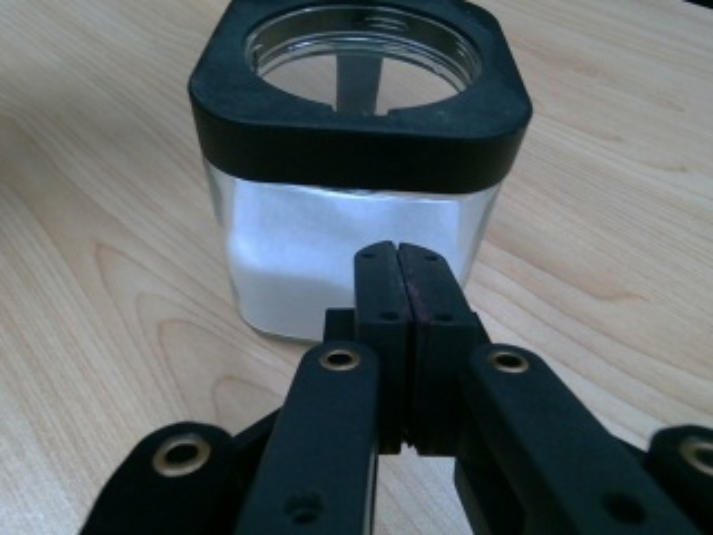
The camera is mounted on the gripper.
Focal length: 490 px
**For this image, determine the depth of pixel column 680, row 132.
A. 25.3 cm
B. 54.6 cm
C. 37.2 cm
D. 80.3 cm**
A.

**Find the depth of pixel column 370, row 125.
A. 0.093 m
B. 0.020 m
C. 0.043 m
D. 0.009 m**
A.

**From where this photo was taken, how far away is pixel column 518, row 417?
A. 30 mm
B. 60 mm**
B.

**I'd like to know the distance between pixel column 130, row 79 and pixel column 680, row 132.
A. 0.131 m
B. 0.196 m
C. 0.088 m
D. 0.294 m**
D.

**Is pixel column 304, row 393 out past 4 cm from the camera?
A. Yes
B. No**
A.

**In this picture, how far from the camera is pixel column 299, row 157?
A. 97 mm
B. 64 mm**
A.

